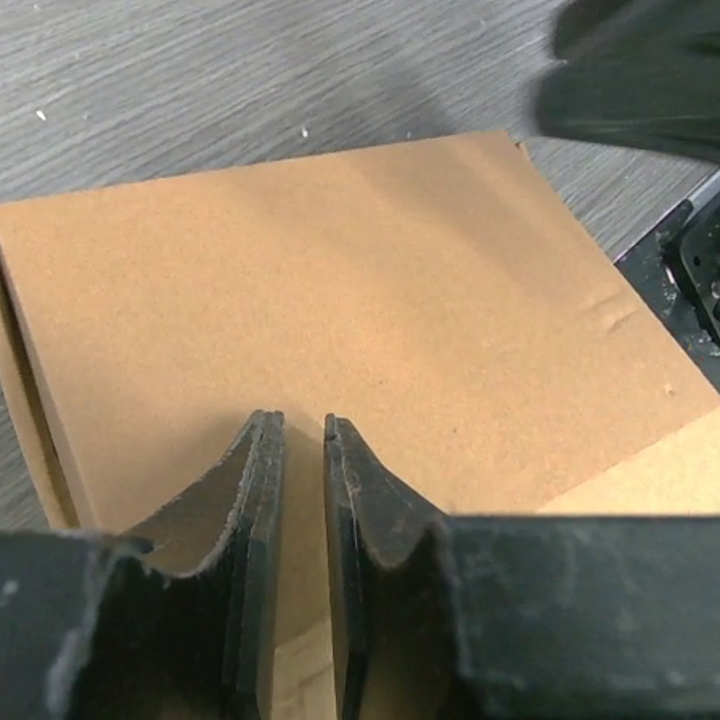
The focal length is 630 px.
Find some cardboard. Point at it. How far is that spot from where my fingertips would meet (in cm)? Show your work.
Where the fingertips would meet: at (302, 429), depth ~ 14.9 cm
Cardboard: at (413, 291), depth ~ 19.4 cm
Ahead = object depth - fingertip depth = 19.4 - 14.9 = 4.5 cm
Right of the fingertips ~ 3.3 cm
Down from the fingertips ~ -3.7 cm
Total distance = sqrt(ahead**2 + right**2 + down**2) = sqrt(4.5**2 + 3.3**2 + (-3.7)**2) = 6.7 cm
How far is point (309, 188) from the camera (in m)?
0.205
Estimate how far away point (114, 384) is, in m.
0.152
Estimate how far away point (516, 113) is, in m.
0.297
